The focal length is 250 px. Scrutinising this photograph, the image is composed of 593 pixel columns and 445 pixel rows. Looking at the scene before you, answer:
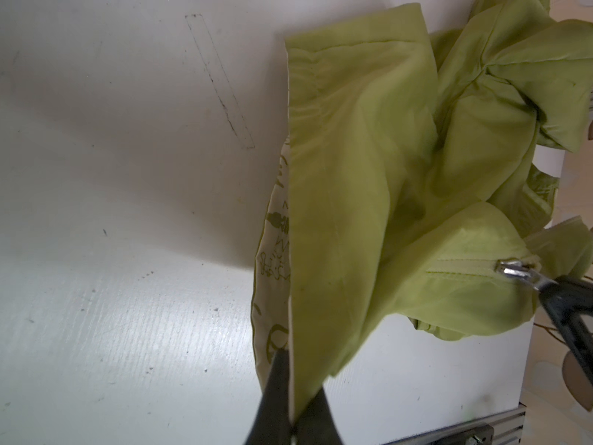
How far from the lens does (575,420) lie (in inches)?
21.61

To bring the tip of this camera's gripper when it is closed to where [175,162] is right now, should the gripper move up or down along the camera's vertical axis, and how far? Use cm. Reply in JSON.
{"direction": "up", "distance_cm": 8.9}

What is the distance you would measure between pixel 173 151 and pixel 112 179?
0.129 feet

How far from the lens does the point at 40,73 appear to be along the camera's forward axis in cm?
13.2

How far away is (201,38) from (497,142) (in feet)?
1.04

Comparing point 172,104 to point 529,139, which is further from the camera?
point 529,139

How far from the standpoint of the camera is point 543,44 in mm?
250

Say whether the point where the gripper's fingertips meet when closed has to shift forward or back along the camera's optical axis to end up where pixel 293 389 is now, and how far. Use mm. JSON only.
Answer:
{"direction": "back", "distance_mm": 23}

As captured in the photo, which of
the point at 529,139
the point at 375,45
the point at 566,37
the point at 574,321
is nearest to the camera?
the point at 574,321

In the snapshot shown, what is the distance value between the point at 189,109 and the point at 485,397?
65.5cm

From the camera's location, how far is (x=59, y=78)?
13.6 centimetres

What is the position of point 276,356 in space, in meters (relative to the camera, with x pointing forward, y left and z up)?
(0.087, 0.007, -0.044)

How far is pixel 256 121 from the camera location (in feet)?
0.64

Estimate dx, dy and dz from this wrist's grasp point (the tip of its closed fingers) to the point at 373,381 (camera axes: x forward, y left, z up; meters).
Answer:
(0.202, -0.093, -0.127)

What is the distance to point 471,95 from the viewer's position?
0.28 meters

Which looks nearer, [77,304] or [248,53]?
[77,304]

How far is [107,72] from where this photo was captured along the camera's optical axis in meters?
0.15

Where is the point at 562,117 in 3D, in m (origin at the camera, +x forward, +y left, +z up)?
(0.277, -0.296, 0.109)

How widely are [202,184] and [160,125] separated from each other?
44mm

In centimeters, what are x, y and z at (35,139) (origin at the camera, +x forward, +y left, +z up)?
(13.3, 14.1, 4.2)

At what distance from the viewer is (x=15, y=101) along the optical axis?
12.8 cm

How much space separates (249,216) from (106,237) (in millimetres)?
93

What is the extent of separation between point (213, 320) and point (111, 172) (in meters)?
0.12

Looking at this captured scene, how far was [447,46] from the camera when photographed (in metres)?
0.29

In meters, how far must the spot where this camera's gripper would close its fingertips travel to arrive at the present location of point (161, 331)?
0.12

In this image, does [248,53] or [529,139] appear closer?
[248,53]

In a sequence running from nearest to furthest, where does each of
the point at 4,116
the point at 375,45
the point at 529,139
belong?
the point at 4,116
the point at 375,45
the point at 529,139
